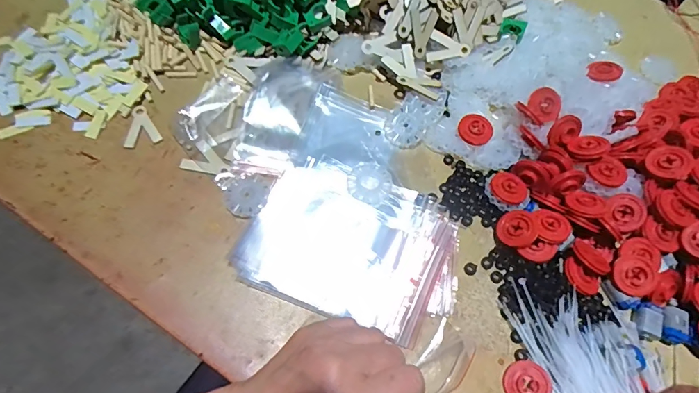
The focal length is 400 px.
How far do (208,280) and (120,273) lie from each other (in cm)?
7.0

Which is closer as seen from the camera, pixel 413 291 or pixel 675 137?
pixel 413 291

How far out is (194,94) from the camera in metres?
0.39

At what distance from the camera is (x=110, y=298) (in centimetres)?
96.4

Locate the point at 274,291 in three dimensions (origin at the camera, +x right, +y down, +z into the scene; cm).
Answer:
(-5.9, 7.5, 31.9)

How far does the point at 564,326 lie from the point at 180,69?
420 mm

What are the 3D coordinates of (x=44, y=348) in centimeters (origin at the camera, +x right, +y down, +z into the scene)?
(-68.1, 33.9, 90.4)

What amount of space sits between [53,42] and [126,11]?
7.8cm

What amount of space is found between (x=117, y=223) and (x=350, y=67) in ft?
0.86

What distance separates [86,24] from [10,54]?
0.247ft

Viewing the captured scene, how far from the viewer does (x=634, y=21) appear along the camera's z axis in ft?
1.58

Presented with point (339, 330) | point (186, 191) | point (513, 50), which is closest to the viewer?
point (339, 330)

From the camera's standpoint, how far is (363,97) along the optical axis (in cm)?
40.5

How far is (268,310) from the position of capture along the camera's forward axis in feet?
1.03

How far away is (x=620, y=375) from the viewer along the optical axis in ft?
0.98

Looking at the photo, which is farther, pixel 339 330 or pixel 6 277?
pixel 6 277

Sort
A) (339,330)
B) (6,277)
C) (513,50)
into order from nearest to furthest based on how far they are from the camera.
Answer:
(339,330) < (513,50) < (6,277)

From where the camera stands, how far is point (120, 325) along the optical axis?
94.1cm

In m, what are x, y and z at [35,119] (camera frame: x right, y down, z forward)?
(-0.290, -0.071, 0.373)

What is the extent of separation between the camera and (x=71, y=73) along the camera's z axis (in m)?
0.39

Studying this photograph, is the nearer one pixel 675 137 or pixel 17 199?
pixel 17 199

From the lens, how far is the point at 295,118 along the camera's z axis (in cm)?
38.8

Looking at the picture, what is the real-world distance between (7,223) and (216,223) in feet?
3.18
